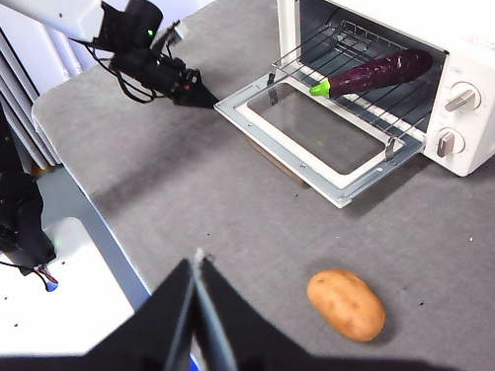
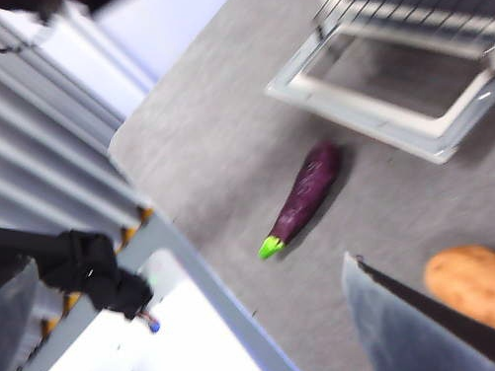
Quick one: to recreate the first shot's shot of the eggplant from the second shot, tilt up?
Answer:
no
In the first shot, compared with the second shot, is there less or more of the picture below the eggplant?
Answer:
more
